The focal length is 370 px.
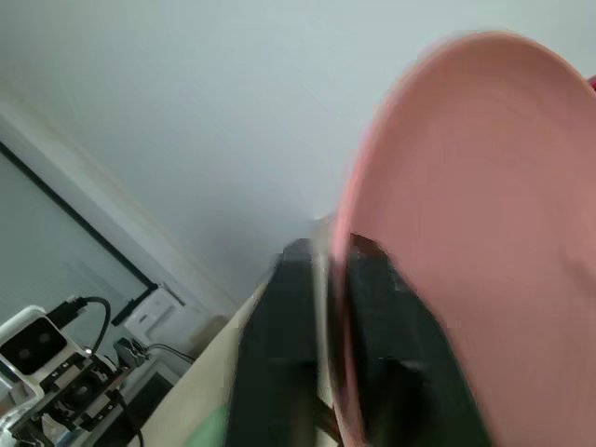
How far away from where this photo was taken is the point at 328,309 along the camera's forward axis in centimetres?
7.9

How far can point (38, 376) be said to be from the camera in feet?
0.97

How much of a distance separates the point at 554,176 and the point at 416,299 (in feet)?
0.44

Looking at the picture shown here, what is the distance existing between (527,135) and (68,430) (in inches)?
14.75

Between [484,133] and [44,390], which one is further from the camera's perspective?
[44,390]

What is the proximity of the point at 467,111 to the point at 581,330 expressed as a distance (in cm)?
10.6

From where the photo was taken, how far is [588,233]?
165 mm

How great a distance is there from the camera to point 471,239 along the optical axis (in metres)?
0.14

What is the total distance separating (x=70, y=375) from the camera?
0.31 meters

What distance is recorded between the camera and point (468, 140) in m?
0.14

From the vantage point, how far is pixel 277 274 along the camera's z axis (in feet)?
0.25

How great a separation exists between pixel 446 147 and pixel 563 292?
3.45 inches

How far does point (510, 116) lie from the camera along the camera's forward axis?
0.487ft

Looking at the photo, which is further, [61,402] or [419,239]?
[61,402]

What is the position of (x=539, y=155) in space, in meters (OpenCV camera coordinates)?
(0.108, -0.030, 0.158)

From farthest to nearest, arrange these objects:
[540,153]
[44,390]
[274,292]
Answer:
[44,390] → [540,153] → [274,292]

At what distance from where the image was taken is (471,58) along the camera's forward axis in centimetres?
12.2

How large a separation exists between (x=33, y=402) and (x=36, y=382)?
0.01 m

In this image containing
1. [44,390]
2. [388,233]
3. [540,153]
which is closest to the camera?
[388,233]

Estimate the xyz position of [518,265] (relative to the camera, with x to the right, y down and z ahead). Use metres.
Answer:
(0.091, 0.017, 0.147)

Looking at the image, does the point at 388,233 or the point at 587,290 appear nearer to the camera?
the point at 388,233

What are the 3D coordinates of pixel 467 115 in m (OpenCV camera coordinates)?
(0.066, -0.041, 0.136)

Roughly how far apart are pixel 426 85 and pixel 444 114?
0.02m
